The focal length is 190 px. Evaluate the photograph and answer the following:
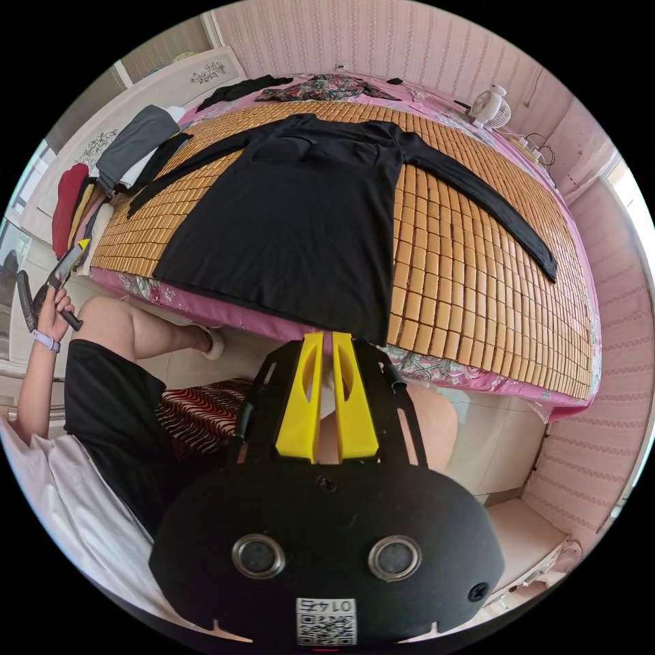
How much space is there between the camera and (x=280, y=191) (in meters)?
0.271

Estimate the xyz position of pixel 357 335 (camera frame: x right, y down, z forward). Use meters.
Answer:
(0.036, 0.002, 0.232)

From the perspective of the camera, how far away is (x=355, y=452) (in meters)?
0.056

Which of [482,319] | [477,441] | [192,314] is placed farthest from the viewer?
[477,441]

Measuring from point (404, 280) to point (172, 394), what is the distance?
1.622ft

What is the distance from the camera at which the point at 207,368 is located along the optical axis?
781 mm

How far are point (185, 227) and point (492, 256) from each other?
0.566 m

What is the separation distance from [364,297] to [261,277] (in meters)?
0.141

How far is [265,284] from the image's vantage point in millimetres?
245

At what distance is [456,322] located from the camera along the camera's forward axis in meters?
0.231

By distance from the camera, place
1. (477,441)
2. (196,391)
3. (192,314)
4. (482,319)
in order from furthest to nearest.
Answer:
1. (477,441)
2. (196,391)
3. (192,314)
4. (482,319)

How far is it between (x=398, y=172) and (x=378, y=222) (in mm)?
154

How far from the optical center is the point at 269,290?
0.799ft

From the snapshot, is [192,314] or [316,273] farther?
[192,314]

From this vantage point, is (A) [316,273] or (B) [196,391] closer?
(A) [316,273]

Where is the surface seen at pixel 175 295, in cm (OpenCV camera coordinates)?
(-28.2, -7.0, 28.1)

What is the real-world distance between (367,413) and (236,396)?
1.713 ft

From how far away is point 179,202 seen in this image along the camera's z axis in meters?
0.300

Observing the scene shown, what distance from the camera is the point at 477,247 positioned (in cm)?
24.7

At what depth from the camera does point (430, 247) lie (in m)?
0.250

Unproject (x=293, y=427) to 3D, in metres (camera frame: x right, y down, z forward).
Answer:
(-0.013, 0.034, 0.064)

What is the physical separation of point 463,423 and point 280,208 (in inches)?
41.72

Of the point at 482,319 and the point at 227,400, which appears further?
the point at 227,400
